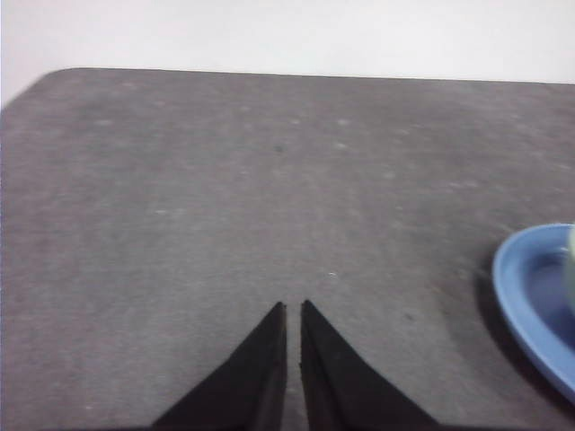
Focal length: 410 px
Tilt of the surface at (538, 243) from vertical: 37°
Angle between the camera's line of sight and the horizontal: 36°
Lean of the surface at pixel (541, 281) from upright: 88°
